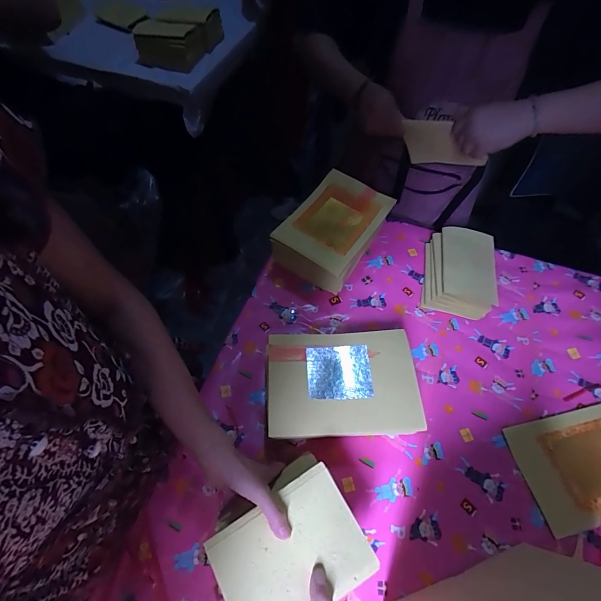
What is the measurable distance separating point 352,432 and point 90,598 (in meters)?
0.426

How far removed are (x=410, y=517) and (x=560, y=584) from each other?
0.187 metres

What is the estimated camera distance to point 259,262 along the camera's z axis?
1.627 m

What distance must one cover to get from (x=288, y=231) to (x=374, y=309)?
235 millimetres

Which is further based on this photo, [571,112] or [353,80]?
[353,80]

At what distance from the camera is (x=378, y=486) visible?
527mm

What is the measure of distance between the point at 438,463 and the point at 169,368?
452 millimetres

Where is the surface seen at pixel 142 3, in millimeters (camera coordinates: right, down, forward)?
(-612, -1147, 1285)

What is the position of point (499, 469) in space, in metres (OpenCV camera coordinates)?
(0.323, 0.275, 0.539)

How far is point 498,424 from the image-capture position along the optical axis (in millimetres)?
573

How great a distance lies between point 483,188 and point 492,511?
3.527 ft

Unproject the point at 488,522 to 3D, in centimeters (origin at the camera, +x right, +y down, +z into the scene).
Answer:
(28.6, 33.8, 50.4)

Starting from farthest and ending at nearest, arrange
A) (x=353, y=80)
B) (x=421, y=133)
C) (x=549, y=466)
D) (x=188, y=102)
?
(x=188, y=102) > (x=353, y=80) > (x=421, y=133) > (x=549, y=466)

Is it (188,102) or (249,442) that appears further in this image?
(188,102)

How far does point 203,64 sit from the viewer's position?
1413 millimetres

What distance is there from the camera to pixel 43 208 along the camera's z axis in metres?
0.255

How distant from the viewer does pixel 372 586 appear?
18.32 inches

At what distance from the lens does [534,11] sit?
1.779ft

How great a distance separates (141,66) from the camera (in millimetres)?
1007

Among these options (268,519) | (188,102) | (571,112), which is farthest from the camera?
(188,102)

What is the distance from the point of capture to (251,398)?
23.43 inches

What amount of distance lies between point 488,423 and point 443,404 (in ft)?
0.255
